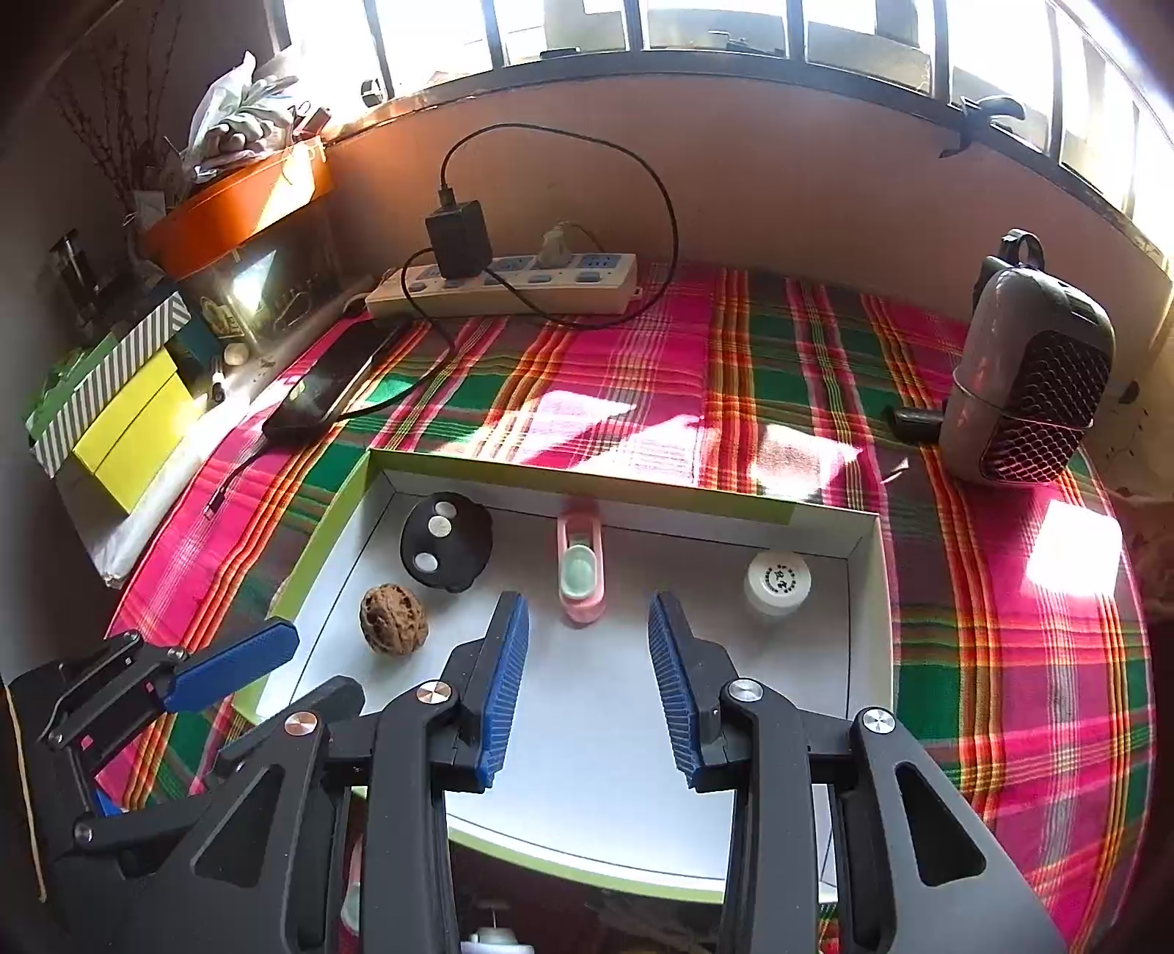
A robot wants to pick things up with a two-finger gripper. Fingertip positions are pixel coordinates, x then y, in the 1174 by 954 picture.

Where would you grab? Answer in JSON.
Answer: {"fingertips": [[209, 493], [248, 487]]}

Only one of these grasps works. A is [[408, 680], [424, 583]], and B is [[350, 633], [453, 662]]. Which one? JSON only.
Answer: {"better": "B", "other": "blocked"}

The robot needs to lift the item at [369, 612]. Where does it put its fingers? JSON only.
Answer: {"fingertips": [[357, 621], [456, 638]]}

